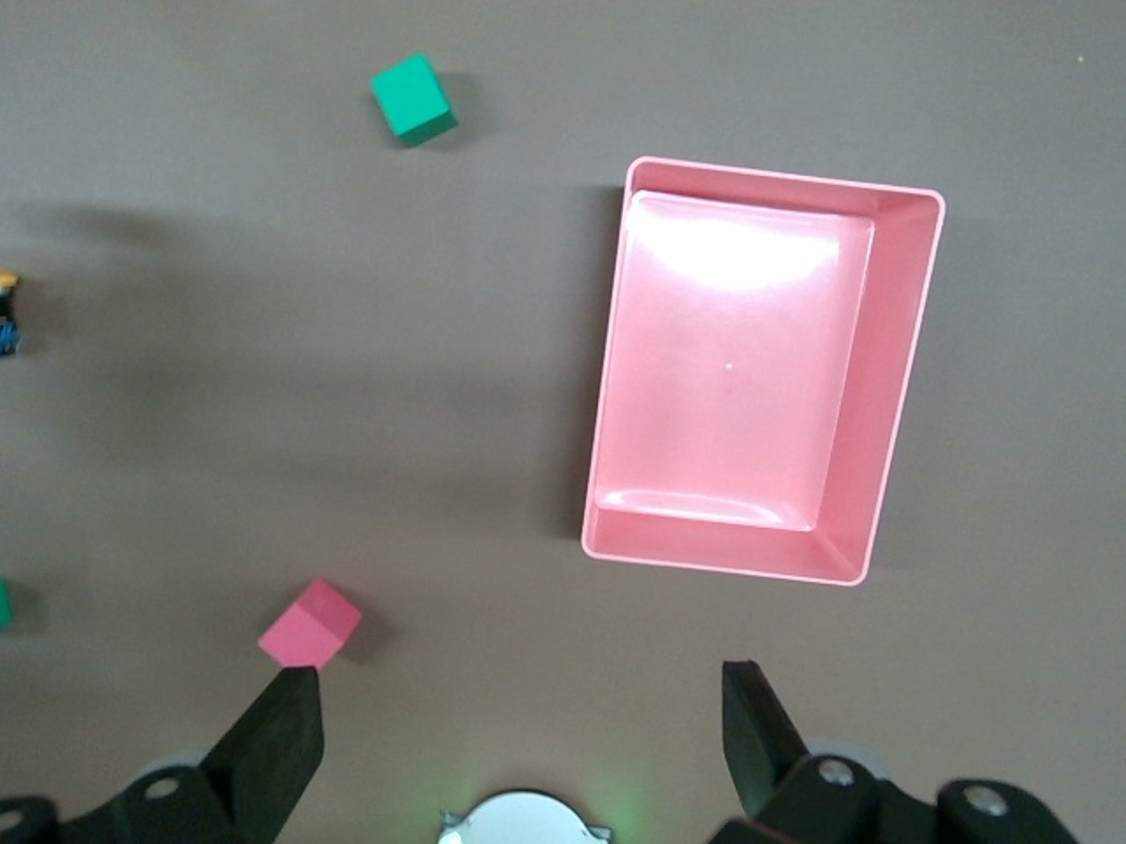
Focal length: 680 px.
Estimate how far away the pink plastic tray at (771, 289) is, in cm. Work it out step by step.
Real size ≈ 25.4 cm
Edges: (606, 354), (903, 391)
Size in pixels = √((903 - 606)² + (391 - 354)²) = 299 px
Distance = focal length × real size / size in pixels = 680 × 25.4 / 299 = 57.8 cm
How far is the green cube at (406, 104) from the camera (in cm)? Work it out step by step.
Real size ≈ 5.0 cm
Edges: (386, 115), (441, 87)
Size in pixels = √((441 - 386)² + (115 - 87)²) = 62 px
Distance = focal length × real size / size in pixels = 680 × 5.0 / 62 = 54.8 cm
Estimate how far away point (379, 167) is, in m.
0.605
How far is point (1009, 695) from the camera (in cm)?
69.9
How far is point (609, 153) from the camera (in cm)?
59.7
